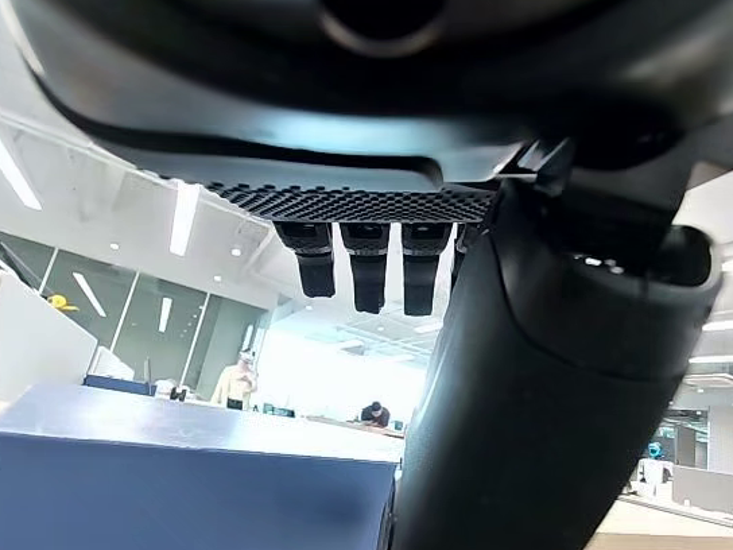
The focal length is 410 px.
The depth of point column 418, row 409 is 2.9 inches.
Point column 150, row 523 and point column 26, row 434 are 1.1 inches apart.
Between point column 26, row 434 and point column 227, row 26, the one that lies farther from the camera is point column 26, row 434.
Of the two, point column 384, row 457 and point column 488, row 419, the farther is point column 384, row 457.
